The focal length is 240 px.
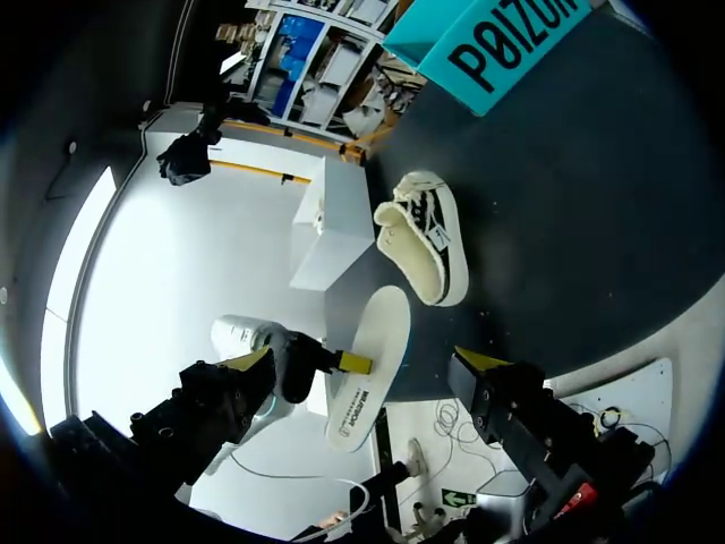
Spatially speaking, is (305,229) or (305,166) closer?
(305,229)

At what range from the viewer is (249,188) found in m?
1.865

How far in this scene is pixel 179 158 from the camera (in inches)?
42.26

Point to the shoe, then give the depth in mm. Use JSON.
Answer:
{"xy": [425, 239], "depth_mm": 326}

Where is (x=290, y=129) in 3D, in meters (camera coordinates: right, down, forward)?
(-0.764, -1.459, 2.117)

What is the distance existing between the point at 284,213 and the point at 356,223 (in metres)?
1.524

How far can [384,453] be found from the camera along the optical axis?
146.2cm

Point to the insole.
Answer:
(384, 326)

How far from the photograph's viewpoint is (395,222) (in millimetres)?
379

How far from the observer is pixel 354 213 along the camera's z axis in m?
0.618

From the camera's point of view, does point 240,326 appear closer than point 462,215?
No

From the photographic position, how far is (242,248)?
1668 millimetres

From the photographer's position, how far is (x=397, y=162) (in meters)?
0.566

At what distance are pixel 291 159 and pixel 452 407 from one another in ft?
7.839

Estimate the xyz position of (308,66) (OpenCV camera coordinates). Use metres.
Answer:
(-0.474, -1.751, 1.470)

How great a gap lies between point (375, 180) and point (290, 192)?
5.283 feet

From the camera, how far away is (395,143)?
580 millimetres

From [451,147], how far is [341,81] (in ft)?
6.456

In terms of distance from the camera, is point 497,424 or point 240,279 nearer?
point 497,424
